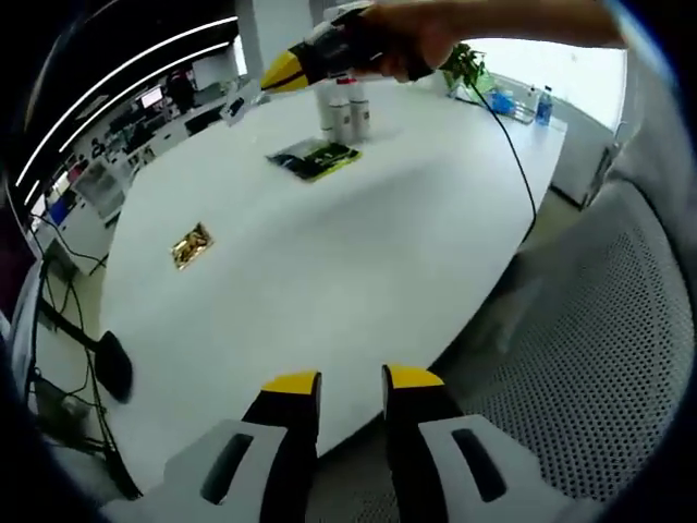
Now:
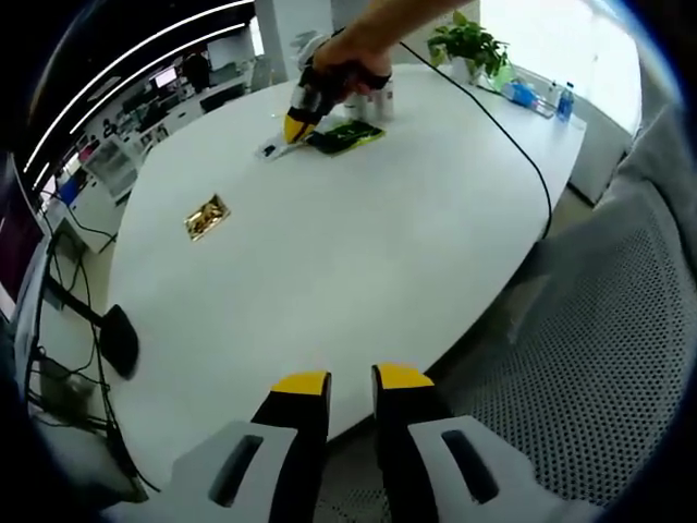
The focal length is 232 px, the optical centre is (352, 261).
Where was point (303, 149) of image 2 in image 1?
[283, 176]
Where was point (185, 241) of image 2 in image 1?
[172, 270]
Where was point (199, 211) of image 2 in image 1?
[184, 240]
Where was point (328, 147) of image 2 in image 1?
[305, 173]
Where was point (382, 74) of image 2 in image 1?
moved
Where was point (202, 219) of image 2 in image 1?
[187, 248]
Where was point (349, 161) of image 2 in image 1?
[329, 183]
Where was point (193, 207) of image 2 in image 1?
[178, 236]
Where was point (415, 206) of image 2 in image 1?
[395, 225]
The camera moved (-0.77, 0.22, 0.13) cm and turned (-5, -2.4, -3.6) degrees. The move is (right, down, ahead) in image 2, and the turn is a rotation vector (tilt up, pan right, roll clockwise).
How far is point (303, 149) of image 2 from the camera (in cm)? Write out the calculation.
Match in image 1: (283, 176)
Lens distortion: too large to triangulate
Depth by eye ≈ 32.7 cm
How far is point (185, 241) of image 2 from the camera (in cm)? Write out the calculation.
Match in image 1: (172, 270)
Lens distortion: too large to triangulate
Depth by eye ≈ 23.7 cm
